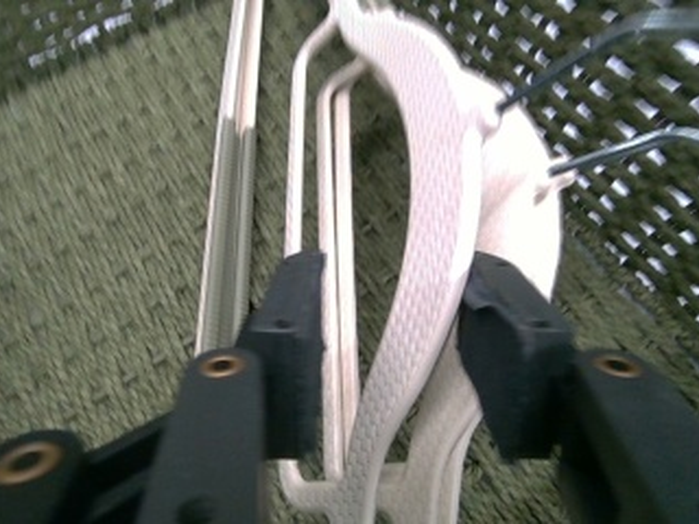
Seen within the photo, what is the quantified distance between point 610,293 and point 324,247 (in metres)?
0.12

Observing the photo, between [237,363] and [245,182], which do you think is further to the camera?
[245,182]

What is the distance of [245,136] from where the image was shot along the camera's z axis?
230mm

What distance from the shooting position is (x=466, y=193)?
8.9 centimetres

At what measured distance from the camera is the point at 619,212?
0.18 metres

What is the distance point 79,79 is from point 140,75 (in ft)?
0.11

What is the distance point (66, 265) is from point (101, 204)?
0.106 ft

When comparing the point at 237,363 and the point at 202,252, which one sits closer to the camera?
the point at 237,363

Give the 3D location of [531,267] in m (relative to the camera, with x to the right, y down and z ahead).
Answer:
(0.041, 0.001, 0.106)

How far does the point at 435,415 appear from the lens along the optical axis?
102 mm

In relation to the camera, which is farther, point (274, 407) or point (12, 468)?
point (274, 407)

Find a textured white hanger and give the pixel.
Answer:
(431, 197)

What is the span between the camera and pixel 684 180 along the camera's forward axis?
0.487 ft

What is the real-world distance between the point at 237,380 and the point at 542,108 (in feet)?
0.55

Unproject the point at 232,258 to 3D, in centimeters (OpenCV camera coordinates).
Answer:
(-5.1, -0.1, 20.5)

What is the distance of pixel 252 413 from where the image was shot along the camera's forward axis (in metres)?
0.06

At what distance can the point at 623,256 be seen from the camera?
0.629 ft

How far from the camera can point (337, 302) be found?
0.19 m

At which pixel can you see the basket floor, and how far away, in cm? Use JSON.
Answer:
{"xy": [44, 219], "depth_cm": 21.8}
